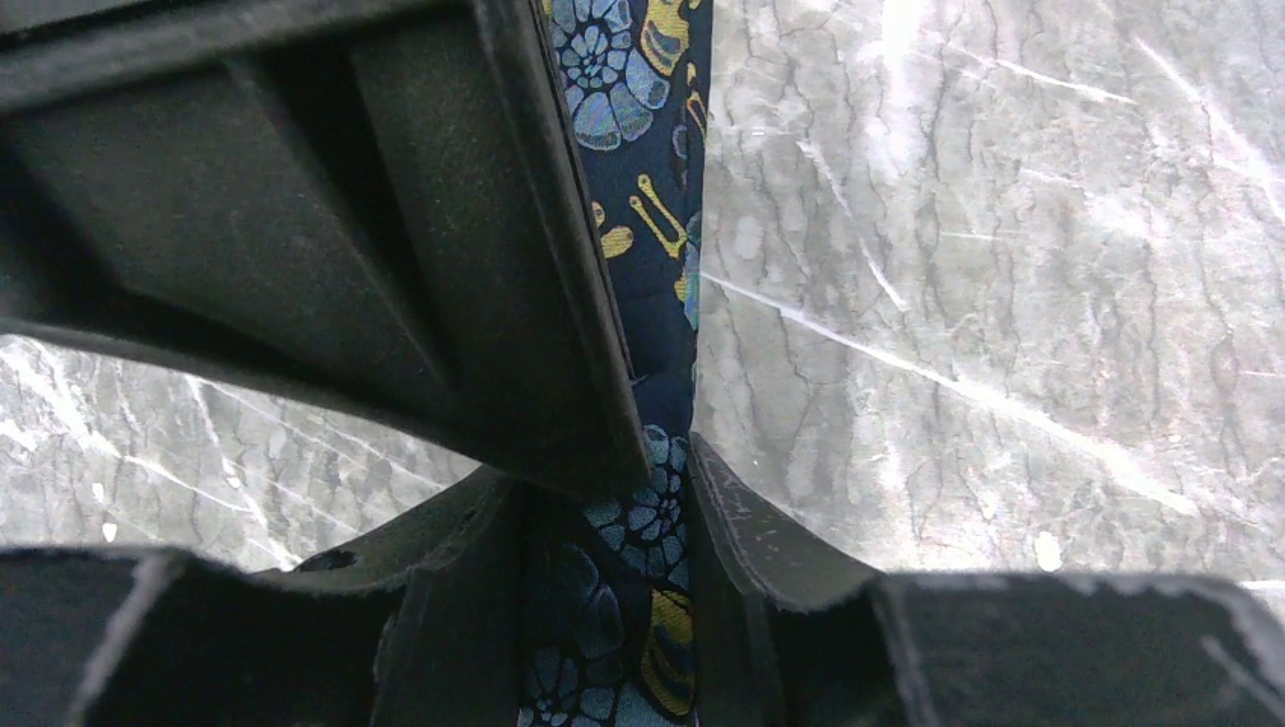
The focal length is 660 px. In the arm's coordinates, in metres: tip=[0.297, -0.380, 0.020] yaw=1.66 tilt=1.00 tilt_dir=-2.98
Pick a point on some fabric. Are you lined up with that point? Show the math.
Fabric: pixel (608, 665)
Where the gripper would land if it went straight down: (614, 444)
Error right in the picture ≈ 0.002 m
Error up in the picture ≈ -0.043 m
Picture right, in the arm's axes = (cos(yaw), sin(yaw)) = (cos(1.66), sin(1.66)) = (-0.089, 0.996)
Picture up, in the arm's axes = (-sin(yaw), cos(yaw)) = (-0.996, -0.089)
Move = error right * picture right + error up * picture up = 0.002 * (-0.089, 0.996) + (-0.043) * (-0.996, -0.089) = (0.043, 0.006) m
Goal = tip + move = (0.297, -0.380) + (0.043, 0.006) = (0.340, -0.374) m
Distance to move = sqrt(0.043^2 + 0.006^2) = 0.043 m
Lined up (within 0.02 m)? 0.043 >= 0.02, so no
